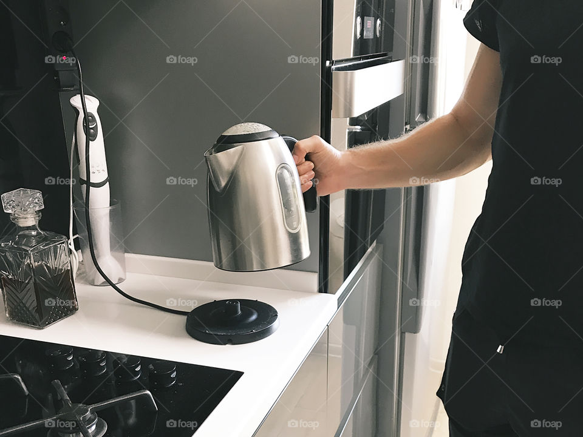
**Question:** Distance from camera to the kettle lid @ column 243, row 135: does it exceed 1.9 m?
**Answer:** No.

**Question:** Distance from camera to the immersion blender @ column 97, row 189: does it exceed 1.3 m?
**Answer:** Yes.

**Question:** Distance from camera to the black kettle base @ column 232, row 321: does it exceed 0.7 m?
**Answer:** Yes.

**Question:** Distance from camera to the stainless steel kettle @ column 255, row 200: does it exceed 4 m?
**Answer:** No.

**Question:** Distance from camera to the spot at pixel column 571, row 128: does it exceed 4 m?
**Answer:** No.

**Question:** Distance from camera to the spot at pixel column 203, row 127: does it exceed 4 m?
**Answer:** No.

